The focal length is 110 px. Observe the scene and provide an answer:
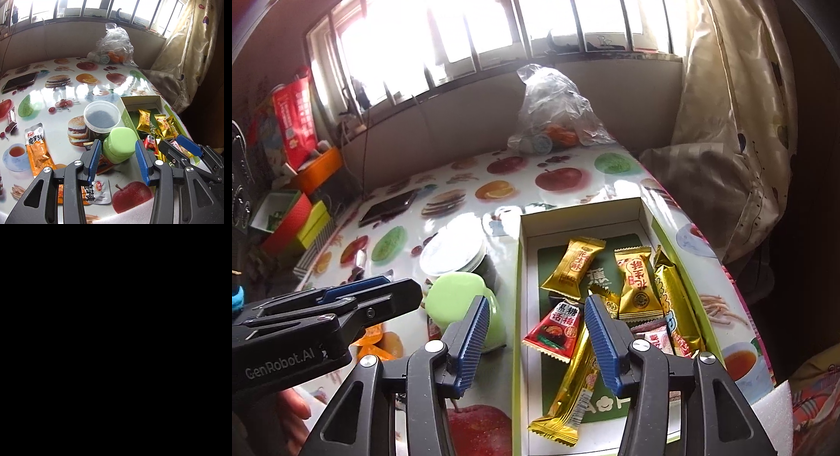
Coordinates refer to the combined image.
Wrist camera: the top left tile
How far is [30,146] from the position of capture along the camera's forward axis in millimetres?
169

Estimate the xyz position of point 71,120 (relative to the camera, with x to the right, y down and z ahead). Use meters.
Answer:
(-0.096, 0.019, 0.241)

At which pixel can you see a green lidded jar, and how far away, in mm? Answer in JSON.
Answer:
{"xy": [120, 145], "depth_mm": 157}

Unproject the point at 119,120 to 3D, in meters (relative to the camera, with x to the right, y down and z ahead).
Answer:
(0.014, 0.015, 0.192)

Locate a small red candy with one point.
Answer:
(12, 118)

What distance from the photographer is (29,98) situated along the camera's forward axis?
25.2 cm

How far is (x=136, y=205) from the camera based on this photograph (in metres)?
0.140

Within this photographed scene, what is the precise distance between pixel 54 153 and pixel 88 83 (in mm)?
247

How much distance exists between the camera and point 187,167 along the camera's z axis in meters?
0.060

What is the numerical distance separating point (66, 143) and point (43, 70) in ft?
1.132

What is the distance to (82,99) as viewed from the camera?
11.44 inches

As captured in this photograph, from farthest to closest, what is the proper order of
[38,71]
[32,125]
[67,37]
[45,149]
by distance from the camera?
1. [67,37]
2. [38,71]
3. [32,125]
4. [45,149]

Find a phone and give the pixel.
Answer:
(20, 82)

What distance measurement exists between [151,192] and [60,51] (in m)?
0.661

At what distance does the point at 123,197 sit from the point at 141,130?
15.4 cm

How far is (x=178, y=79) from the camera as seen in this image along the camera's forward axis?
1.911 ft

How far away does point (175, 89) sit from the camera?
0.594 m

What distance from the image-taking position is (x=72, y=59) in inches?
17.60

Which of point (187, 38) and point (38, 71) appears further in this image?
point (187, 38)

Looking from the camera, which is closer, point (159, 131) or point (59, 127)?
point (59, 127)
